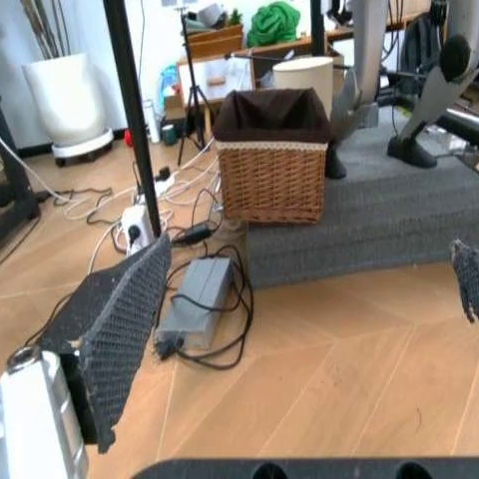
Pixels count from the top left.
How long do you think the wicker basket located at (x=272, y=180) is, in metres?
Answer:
Somewhere around 0.279 metres.
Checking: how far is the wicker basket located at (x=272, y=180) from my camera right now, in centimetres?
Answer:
The depth is 89.7 centimetres.
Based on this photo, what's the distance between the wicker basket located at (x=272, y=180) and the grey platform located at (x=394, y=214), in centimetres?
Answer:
Looks like 36.2 centimetres.
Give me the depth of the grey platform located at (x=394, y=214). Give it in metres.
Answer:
Close to 0.933 metres.
